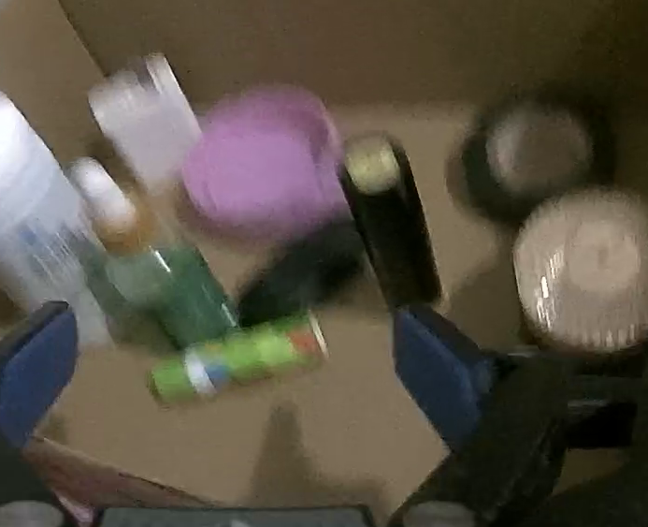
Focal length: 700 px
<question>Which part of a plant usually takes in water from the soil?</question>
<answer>The roots usually take in water from the soil.</answer>
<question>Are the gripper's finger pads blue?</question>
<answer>Yes, the pads on both sides are dark blue.</answer>
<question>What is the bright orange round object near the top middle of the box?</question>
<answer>The round object there is pinkish purple, not orange, and it's too blurry to say for sure what it is.</answer>
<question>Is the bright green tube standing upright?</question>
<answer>No, it's lying down.</answer>
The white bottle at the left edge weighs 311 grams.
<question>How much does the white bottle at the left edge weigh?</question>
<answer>It weighs 311 grams.</answer>
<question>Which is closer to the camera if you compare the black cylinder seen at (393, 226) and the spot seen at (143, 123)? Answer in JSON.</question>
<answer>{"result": "black cylinder"}</answer>
